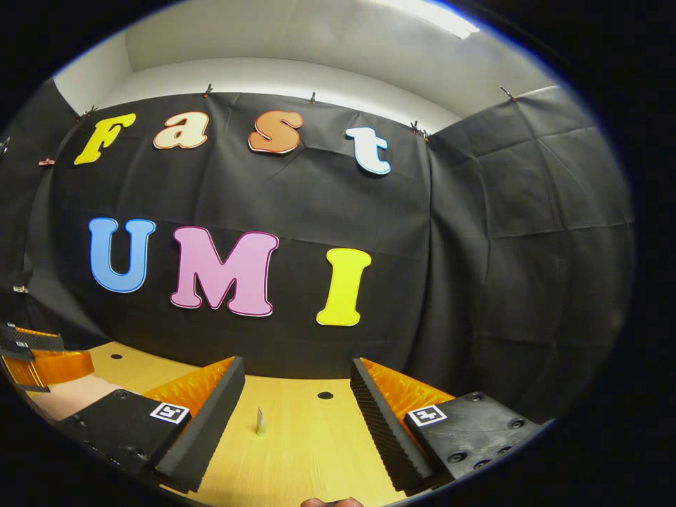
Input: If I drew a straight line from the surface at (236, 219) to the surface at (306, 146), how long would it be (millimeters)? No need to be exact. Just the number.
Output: 415
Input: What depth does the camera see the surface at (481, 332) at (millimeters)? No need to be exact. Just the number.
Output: 665
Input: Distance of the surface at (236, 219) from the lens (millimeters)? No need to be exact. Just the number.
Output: 663
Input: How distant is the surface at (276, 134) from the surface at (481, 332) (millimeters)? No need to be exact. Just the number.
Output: 1133
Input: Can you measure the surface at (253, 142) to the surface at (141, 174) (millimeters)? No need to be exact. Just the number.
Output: 457
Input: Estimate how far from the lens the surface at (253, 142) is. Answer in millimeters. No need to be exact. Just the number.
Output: 702
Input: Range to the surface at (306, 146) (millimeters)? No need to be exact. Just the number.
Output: 764
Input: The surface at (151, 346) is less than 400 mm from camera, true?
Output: no
